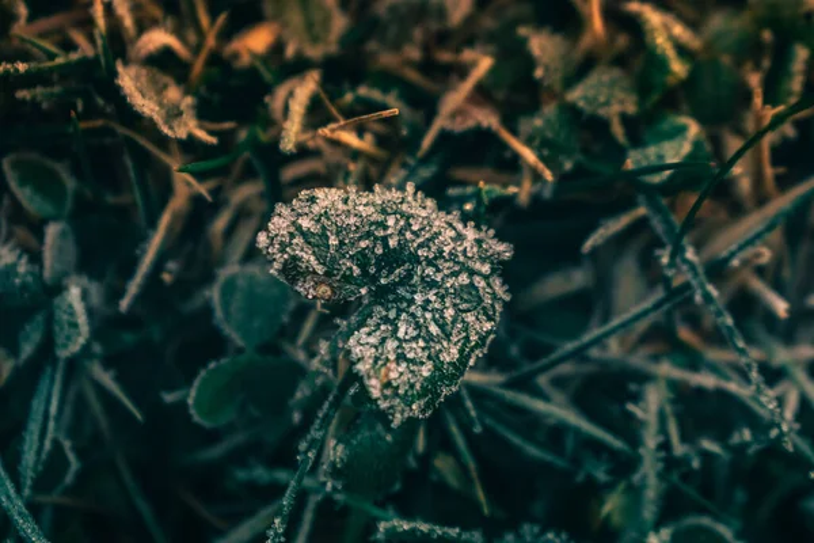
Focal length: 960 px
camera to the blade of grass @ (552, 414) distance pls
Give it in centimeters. The distance from the camera to the blade of grass @ (552, 414) is 7.7 centimeters.
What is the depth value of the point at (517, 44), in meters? Measured from the camera, the point at (517, 44) is 0.085 meters away.
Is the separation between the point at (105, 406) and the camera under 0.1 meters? Yes
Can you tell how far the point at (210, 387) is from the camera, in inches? The distance between the lens and the point at (210, 387) is 2.9 inches.
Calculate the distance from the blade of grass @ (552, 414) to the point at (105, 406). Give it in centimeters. As the crow flies, the blade of grass @ (552, 414) to the point at (105, 406) is 3.8 centimeters.
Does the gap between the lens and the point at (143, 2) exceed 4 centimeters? Yes
